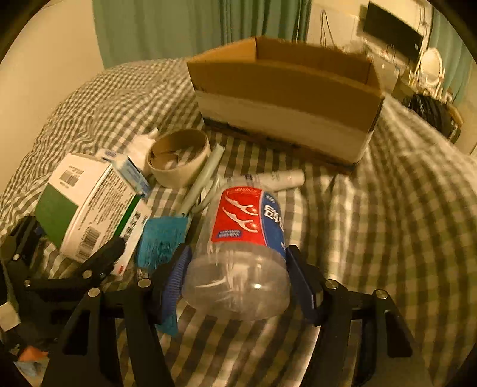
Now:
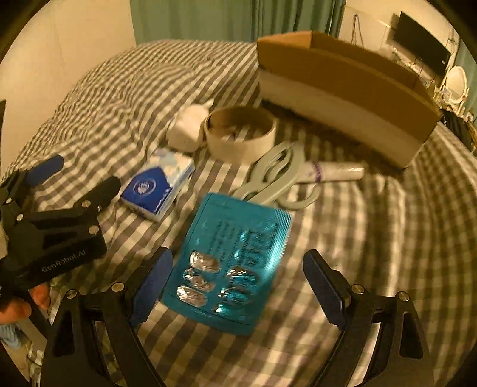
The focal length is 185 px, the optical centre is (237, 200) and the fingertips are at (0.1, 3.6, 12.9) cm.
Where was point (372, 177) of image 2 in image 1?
[316, 180]
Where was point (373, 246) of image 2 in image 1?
[314, 256]
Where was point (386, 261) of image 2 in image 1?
[325, 272]
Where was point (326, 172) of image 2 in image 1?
[260, 183]
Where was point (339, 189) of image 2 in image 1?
[278, 199]
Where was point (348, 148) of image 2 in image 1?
[292, 153]
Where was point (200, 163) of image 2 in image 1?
[148, 191]
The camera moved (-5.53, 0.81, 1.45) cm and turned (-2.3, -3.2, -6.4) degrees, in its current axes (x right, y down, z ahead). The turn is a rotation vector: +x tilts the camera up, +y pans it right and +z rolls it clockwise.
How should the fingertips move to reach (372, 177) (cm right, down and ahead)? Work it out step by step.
Same point in image 1: (316, 180)
Lens distortion: too large to triangulate
Depth ≈ 17.2 cm
Right of the camera ≈ 15.7 cm
Down from the camera ≈ -2.6 cm
Offset = (right, down, depth) − fingertips = (15.7, -2.6, 17.2) − (0.1, 3.6, 12.9) = (15.6, -6.2, 4.3) cm
Would closing now pinch that exact spot? no
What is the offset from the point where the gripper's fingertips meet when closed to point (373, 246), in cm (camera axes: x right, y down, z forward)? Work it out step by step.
Same point in image 1: (314, 256)
Lens distortion: too large to triangulate
Depth ≈ 13.3 cm
Right of the camera ≈ 12.6 cm
Down from the camera ≈ 4.3 cm
Offset = (right, down, depth) − fingertips = (12.6, 4.3, 13.3) − (0.1, 3.6, 12.9) = (12.5, 0.7, 0.4) cm
Would closing now pinch that exact spot? no
